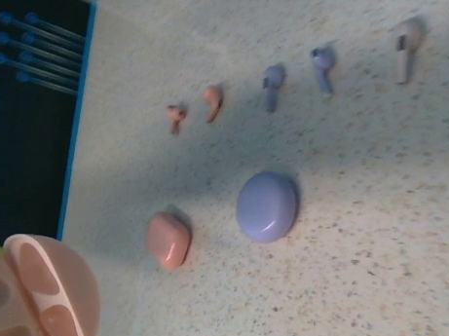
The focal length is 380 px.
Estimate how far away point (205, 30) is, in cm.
38.1
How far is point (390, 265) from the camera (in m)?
0.201
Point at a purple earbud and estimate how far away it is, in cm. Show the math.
Position in the image: (322, 56)
Opposite edges: (320, 48), (332, 93)
Apparent size = √((332 - 320)² + (93 - 48)²) = 47 px
Physical size ≈ 2.9 cm
Distance from the camera = focal length · physical size / apparent size = 380 · 2.9 / 47 = 23.4 cm
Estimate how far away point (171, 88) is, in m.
0.422
